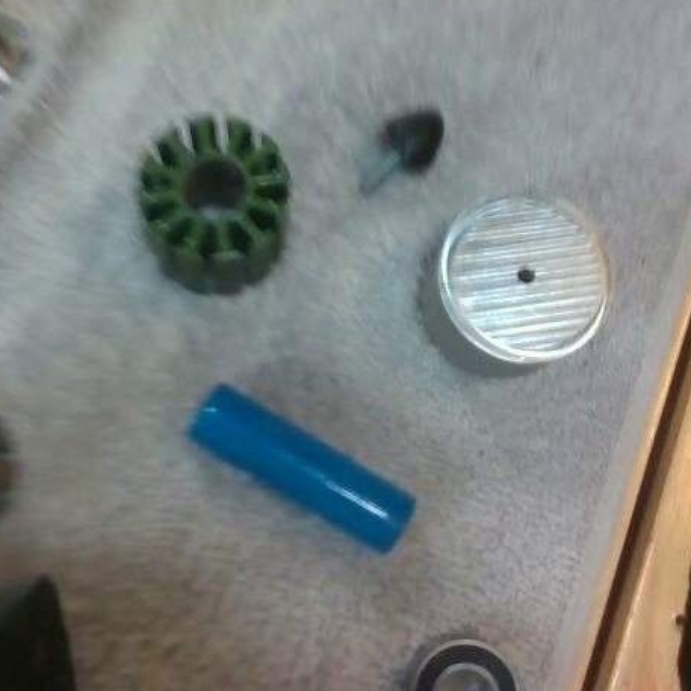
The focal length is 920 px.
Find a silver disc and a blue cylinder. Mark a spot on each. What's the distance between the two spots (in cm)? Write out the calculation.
Silver disc: at (523, 278), depth ≈ 24.3 cm
Blue cylinder: at (301, 469), depth ≈ 23.5 cm
Difference across the image ≈ 7.6 cm
Depth difference = 24.3 − 23.5 = 0.8 cm
Distance = √(difference across the image² + depth difference²) = √(7.6² + 0.8²) = 7.6 cm
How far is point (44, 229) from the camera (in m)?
0.257
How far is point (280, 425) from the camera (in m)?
0.241
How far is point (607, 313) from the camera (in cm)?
27.0
